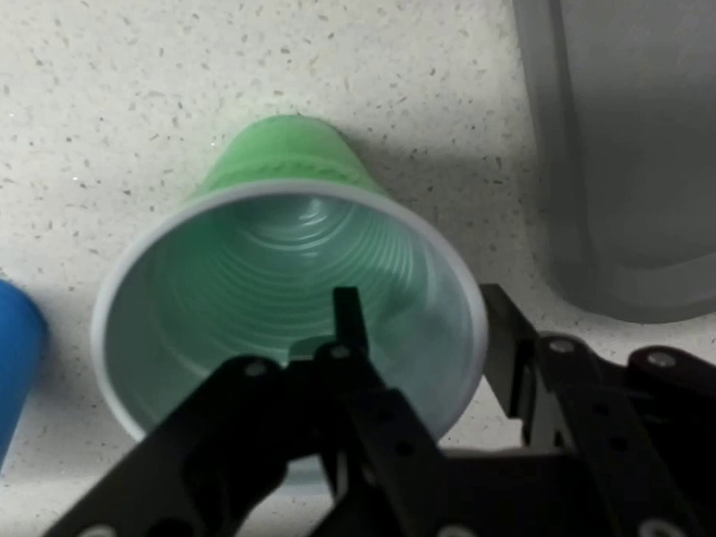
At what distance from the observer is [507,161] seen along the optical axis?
245 millimetres

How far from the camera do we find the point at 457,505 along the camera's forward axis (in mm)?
77

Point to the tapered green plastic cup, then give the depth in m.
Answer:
(278, 269), 0.229 m

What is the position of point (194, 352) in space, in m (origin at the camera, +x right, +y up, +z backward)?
(-0.052, -0.026, -0.178)

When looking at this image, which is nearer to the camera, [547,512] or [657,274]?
[547,512]

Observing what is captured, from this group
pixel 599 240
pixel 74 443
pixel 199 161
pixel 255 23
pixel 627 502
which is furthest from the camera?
pixel 74 443

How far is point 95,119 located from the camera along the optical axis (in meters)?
0.215

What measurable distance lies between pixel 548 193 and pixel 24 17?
0.208 m

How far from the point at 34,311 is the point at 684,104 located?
289 millimetres

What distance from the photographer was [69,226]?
0.772 feet

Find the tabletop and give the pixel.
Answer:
(42, 126)

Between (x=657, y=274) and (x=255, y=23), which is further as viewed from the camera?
(x=657, y=274)

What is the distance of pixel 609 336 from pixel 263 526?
0.224m

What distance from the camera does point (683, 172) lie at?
0.254 m

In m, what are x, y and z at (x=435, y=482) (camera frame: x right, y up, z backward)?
(0.011, -0.030, -0.082)

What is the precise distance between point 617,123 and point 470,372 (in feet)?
0.481

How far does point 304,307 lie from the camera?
0.713ft

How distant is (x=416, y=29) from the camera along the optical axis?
214 mm

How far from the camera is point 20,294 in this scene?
0.806ft
